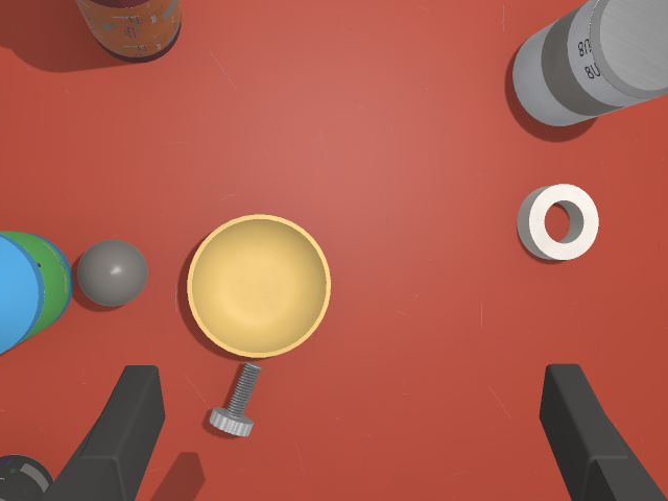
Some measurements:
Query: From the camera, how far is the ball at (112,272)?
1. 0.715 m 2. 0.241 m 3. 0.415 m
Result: 3. 0.415 m
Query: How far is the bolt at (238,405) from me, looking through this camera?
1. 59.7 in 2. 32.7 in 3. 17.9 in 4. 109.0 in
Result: 3. 17.9 in
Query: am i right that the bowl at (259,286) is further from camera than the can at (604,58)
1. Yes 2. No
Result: 1. Yes
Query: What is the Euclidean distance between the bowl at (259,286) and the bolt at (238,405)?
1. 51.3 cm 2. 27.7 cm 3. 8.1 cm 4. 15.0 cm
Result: 3. 8.1 cm
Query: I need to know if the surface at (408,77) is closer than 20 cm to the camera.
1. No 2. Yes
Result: 1. No
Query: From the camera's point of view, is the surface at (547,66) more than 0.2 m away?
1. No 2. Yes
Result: 2. Yes
